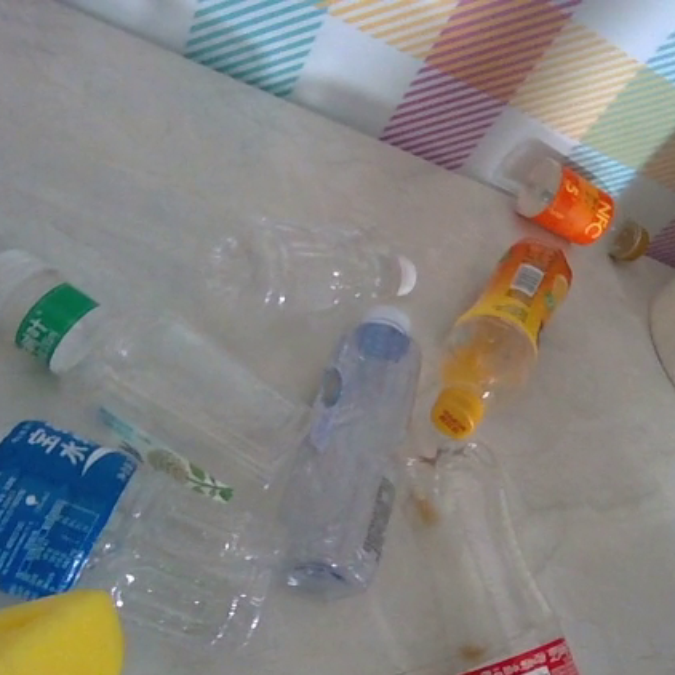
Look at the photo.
(1) Direction to move the green label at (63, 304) so it's aligned with the gripper (right/left, image frame)?
Solution: right
(2) The green label is the goal; which way does the yellow-capped bottle move relative to the camera: farther or closer?
Solution: closer
(3) Which side should the gripper move toward to decrease its distance from the yellow-capped bottle?
Solution: right
